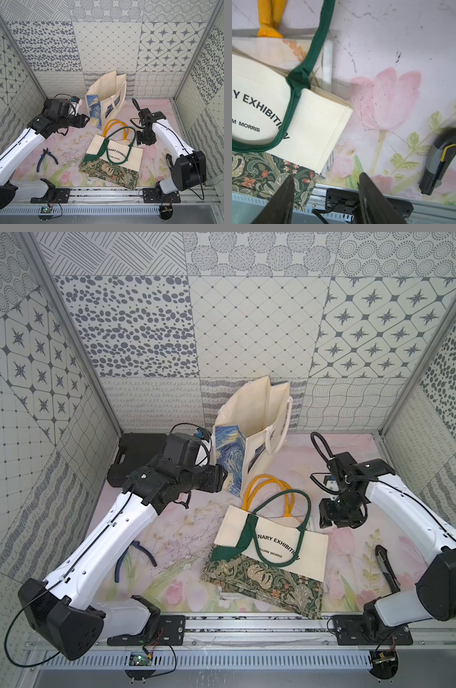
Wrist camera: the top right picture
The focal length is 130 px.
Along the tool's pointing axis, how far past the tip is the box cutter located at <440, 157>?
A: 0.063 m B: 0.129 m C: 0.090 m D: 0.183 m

C

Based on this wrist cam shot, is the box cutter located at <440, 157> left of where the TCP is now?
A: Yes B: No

B

